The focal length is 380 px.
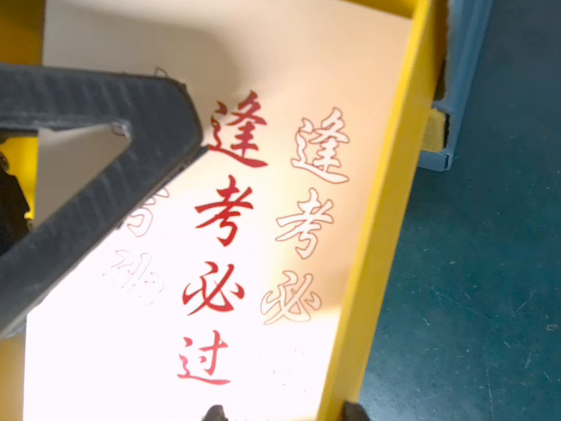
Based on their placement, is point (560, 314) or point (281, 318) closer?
point (281, 318)

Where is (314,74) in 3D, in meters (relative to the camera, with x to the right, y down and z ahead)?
(0.009, -0.035, 0.106)

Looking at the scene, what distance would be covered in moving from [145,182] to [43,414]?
8.4 cm

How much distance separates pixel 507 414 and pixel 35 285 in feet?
0.881

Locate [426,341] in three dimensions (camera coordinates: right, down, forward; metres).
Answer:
(0.098, 0.082, 0.256)

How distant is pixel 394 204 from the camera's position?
0.095 m

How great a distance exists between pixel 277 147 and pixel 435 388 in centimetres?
21.8

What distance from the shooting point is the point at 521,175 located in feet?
0.798

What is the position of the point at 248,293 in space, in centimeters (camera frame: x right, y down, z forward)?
(-1.0, 2.4, 11.8)

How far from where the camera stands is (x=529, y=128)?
243 millimetres

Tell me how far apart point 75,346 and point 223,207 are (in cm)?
6.1

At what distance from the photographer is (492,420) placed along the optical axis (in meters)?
0.240

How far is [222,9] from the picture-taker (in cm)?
9.9

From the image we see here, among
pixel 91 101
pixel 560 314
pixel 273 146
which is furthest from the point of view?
pixel 560 314

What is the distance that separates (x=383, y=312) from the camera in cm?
26.8

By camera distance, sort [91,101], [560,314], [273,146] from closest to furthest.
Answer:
[91,101], [273,146], [560,314]

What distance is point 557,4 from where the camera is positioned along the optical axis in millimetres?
240

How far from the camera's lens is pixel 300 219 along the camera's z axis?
114mm

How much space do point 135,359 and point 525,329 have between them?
0.231m

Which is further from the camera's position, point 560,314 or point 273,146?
point 560,314

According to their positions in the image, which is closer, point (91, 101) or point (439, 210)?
point (91, 101)

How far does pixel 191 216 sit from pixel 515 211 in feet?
0.715

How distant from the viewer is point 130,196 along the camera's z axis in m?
0.085
